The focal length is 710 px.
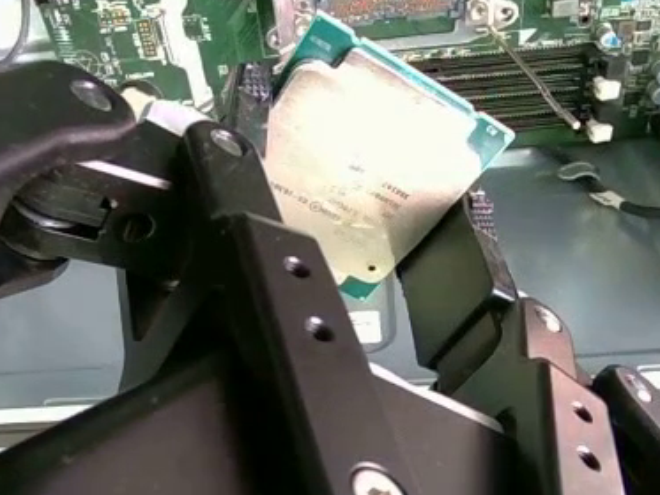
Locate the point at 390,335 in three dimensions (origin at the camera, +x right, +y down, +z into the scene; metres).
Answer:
(0.021, 0.031, 0.250)

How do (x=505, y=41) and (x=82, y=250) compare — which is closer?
(x=82, y=250)

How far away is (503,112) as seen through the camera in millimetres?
320

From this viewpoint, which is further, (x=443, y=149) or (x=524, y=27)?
(x=524, y=27)

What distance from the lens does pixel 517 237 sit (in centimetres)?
29.3

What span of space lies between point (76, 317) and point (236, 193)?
18.9cm

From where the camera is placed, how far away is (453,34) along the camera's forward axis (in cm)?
29.9

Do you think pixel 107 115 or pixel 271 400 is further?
pixel 107 115

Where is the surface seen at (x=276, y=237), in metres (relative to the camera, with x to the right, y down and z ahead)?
(-0.007, -0.001, 0.094)

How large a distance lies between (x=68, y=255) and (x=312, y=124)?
0.057m

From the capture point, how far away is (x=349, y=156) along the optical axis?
14.7cm

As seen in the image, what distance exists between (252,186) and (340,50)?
0.044 m

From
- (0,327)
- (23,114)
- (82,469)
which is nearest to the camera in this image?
(82,469)

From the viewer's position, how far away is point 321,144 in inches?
5.73

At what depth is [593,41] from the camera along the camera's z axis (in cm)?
30.3

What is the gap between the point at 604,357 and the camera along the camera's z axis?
0.777 feet

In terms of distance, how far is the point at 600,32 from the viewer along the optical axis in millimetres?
296

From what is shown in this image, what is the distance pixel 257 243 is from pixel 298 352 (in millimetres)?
19

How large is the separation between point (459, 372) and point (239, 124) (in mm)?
62

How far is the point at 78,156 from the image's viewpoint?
0.327 ft

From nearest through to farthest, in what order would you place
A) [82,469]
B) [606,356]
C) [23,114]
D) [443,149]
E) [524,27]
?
1. [82,469]
2. [23,114]
3. [443,149]
4. [606,356]
5. [524,27]

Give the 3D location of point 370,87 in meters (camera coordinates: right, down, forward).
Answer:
(0.008, -0.031, 0.139)
